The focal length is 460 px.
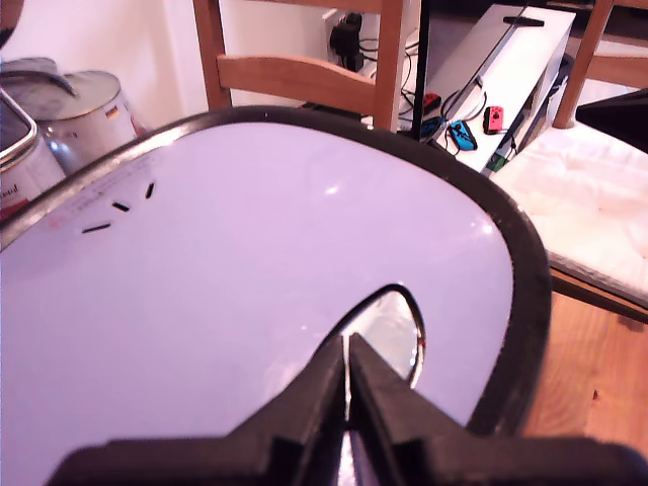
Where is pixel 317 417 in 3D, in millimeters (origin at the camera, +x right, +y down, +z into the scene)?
(-2, 33, 86)

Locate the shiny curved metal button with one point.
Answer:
(390, 328)

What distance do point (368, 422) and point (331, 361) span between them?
0.018 meters

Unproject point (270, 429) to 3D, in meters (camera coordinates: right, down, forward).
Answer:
(-0.010, 0.034, 0.082)

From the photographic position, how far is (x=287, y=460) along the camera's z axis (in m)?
0.064

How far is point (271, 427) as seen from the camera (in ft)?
0.271

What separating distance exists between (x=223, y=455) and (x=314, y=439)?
0.097 ft

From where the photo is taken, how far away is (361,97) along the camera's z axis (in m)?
0.543

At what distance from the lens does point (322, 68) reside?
537 millimetres

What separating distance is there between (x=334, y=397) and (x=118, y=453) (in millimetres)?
54

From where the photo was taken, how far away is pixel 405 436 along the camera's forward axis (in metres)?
0.078

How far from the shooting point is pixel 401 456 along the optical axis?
0.069 m

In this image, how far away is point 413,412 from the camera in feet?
0.284

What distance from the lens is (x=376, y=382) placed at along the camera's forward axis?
100 millimetres
